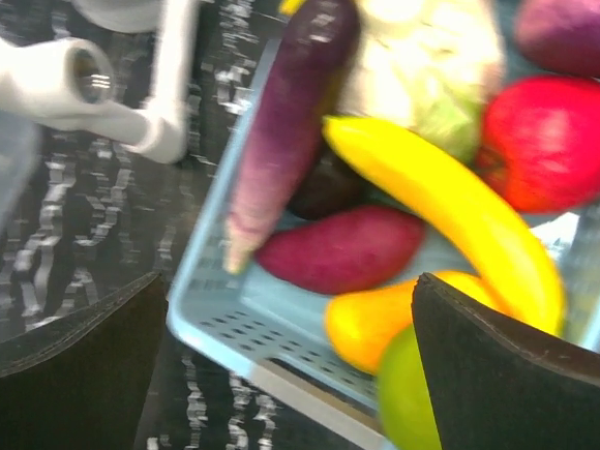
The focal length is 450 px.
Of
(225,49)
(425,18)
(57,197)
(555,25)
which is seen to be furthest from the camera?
(57,197)

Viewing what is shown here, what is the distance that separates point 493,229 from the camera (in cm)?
23.7

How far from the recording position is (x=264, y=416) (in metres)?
0.332

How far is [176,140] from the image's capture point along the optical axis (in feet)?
1.152

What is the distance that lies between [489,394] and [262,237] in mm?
200

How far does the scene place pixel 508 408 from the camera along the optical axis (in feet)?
0.274

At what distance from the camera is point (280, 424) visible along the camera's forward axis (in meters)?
0.328

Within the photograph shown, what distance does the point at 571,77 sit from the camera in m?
0.231

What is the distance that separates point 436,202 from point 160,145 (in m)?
0.208

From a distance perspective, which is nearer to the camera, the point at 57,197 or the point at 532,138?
the point at 532,138

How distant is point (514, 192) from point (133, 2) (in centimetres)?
35.0

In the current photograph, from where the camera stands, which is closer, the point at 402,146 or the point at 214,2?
the point at 402,146

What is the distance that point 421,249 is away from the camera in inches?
11.50

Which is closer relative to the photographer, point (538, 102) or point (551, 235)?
point (538, 102)

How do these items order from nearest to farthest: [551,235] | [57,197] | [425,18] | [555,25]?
[555,25] → [425,18] → [551,235] → [57,197]

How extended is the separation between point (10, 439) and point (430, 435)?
167 mm

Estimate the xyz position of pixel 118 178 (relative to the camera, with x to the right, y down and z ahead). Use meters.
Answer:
(-0.161, -0.041, 0.394)

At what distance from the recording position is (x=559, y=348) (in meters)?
0.087

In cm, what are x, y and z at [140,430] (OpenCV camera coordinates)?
(-13.1, 16.9, 36.3)

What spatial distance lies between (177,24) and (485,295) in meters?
0.306

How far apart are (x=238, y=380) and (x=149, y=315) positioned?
229 millimetres

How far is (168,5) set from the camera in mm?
362

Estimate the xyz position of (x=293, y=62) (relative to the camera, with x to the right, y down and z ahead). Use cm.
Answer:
(-0.3, -7.7, 21.3)
